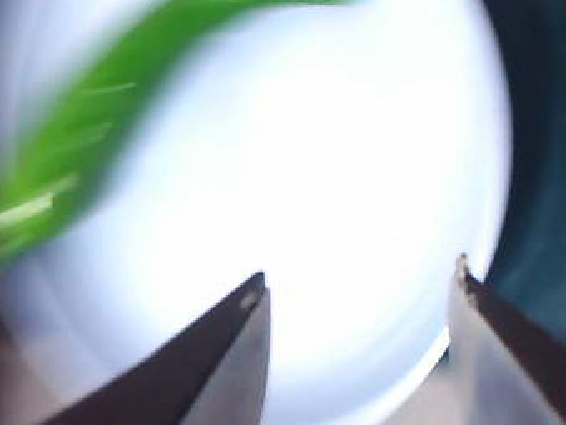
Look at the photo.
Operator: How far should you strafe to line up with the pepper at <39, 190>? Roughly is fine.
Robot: left: 11 cm
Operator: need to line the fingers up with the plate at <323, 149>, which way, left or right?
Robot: left
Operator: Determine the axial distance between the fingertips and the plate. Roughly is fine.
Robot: 11 cm
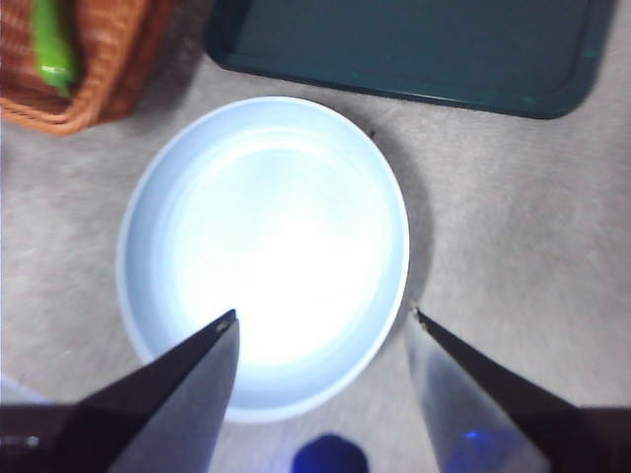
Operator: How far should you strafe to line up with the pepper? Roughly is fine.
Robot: left: 20 cm
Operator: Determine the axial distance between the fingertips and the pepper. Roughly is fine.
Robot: 25 cm
